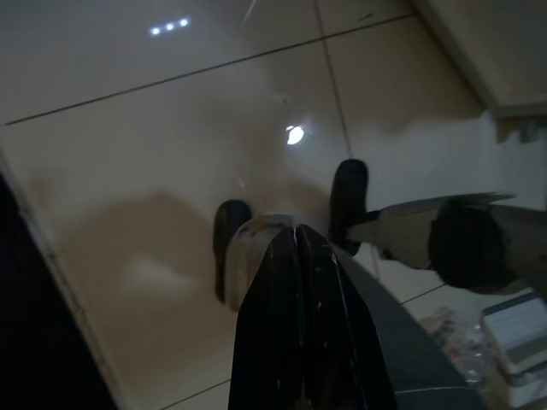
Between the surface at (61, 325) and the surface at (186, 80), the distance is 44.1 cm.
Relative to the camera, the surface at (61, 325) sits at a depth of 55.5 cm.
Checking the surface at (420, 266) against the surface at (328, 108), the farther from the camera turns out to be the surface at (328, 108).
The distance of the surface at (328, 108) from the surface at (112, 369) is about 58.7 cm.
